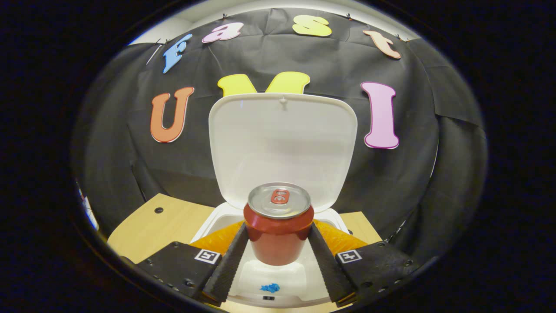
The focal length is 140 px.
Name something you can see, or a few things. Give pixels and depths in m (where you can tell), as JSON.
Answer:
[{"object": "red pop can", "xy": [278, 226], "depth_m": 0.097}, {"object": "raised lid", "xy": [282, 143], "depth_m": 0.174}, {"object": "open bin", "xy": [217, 226], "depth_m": 0.174}, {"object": "blue scrap", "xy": [269, 287]}]

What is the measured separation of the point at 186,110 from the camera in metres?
0.47

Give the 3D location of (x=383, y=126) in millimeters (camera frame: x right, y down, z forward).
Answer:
(390, -145, 392)

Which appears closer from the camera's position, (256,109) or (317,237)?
(317,237)

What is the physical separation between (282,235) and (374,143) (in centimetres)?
49.6

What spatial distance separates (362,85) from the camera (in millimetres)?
379

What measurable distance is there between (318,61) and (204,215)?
2.877 ft

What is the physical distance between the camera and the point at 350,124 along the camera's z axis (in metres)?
0.16

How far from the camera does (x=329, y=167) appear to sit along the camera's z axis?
0.18m

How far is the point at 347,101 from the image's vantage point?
0.41 meters

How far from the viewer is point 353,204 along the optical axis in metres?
0.55

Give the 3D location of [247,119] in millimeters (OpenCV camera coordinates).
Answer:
(-39, -58, 161)

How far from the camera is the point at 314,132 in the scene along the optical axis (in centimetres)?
16.6

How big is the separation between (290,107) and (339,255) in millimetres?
170

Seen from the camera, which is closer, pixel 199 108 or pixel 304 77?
pixel 304 77

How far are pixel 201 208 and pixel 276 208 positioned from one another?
631 millimetres

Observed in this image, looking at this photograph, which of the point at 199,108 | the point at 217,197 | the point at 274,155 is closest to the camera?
the point at 274,155

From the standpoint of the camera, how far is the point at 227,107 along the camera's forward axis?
0.15 m
